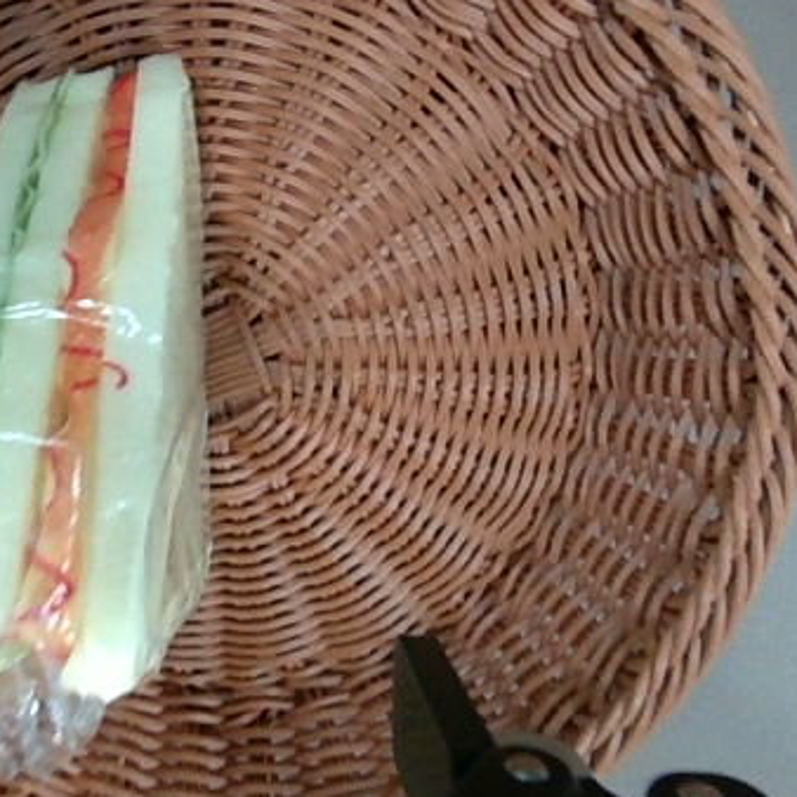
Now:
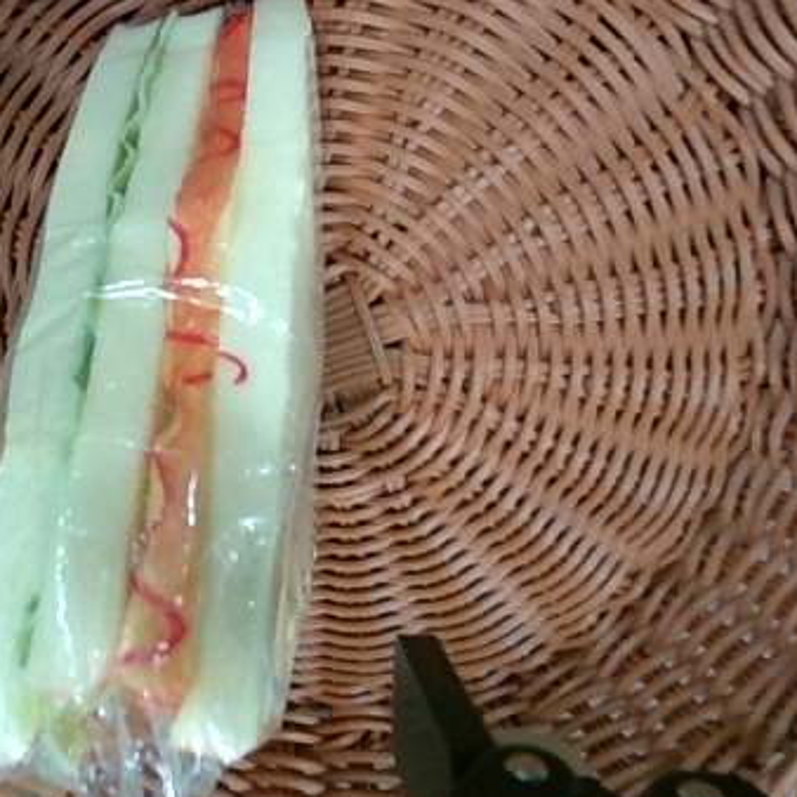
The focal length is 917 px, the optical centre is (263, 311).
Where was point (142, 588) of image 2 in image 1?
[36, 558]
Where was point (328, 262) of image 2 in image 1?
[213, 286]
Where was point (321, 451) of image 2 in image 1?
[213, 454]
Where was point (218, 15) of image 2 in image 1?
[109, 73]
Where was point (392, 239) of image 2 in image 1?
[267, 265]
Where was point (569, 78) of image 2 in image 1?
[413, 125]
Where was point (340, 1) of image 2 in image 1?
[217, 60]
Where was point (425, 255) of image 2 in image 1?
[296, 279]
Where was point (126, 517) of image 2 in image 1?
[24, 501]
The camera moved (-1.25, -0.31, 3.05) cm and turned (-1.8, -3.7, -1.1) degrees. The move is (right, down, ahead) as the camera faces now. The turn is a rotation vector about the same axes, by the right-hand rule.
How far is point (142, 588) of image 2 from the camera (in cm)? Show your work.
Same point in image 1: (36, 558)
Lens distortion: small
With the camera's turn undone = (36, 558) rotated by (1.8, 3.7, 1.1) degrees = (95, 520)
Disparity in y = 520 − 588 = -68 px
Pixels from centre = 520 − 311 = 209 px
Depth = (focal length × move down − pixels from centre × move ahead) / disparity = (917 × (-0.31) − 209 × 3.05) / (-68) = (-284.27 − 637.45) / (-68) = -921.72 / (-68) = 13.6 cm
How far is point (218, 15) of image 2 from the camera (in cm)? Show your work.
Same point in image 1: (109, 73)
Lens distortion: small
With the camera's turn undone = (109, 73) rotated by (1.8, 3.7, 1.1) degrees = (173, 42)
Disparity in x = 173 − 218 = -45 px
Pixels from centre = 173 − 263 = -90 px
Depth = (focal length × move right − pixels from centre × move ahead) / disparity = (917 × (-1.25) − (-90) × 3.05) / (-45) = (-1146.25 − (-274.5)) / (-45) = -871.75 / (-45) = 19.4 cm
